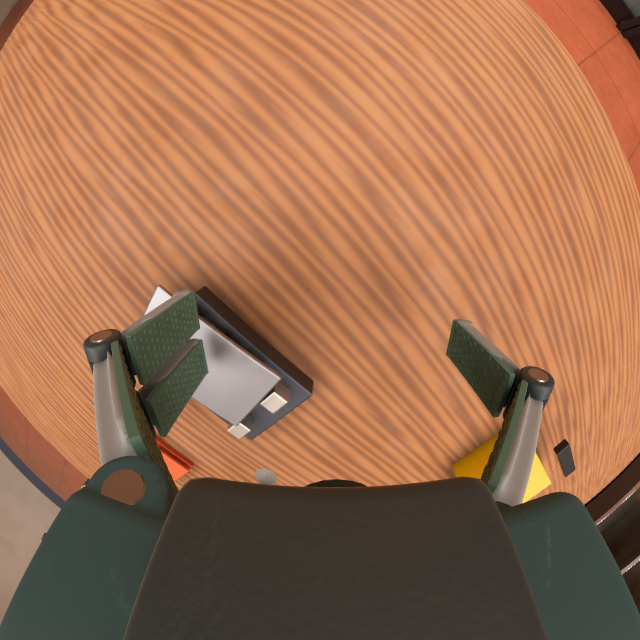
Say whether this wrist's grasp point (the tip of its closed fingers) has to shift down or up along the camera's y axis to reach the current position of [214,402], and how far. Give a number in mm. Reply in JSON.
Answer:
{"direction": "down", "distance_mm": 58}

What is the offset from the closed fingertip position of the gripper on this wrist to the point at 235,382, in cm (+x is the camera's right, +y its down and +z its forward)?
(-6.8, 3.7, 3.0)

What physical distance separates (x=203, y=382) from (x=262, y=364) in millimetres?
54

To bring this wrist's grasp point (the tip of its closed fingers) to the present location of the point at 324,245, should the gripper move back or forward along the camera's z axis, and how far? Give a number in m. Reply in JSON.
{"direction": "forward", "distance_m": 0.035}

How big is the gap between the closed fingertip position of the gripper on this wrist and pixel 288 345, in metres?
0.075

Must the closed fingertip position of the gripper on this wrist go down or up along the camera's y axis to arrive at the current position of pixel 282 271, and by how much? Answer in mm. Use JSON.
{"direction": "up", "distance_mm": 48}

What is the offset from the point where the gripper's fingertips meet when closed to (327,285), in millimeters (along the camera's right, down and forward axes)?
(2, -38, 47)

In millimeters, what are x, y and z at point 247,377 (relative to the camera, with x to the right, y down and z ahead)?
(-54, 43, 204)

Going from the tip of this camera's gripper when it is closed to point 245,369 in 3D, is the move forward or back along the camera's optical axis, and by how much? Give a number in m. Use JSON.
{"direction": "forward", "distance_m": 0.025}

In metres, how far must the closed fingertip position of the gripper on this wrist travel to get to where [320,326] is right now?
0.060

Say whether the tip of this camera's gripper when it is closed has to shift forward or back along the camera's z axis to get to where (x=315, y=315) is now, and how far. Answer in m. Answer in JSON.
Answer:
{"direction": "forward", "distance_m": 0.057}

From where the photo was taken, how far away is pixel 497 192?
18.7 cm

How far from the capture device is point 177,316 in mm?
144

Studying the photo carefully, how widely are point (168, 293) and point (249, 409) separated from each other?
0.110 metres

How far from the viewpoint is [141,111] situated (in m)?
0.162

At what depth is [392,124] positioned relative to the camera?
172mm

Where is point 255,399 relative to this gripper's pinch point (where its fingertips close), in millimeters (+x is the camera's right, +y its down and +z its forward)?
(-54, 52, 36)

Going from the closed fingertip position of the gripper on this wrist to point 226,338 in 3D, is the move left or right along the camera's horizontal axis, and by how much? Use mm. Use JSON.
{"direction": "left", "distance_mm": 70}

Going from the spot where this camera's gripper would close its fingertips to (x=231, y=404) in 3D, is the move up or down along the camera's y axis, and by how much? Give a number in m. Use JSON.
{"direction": "down", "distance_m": 0.058}
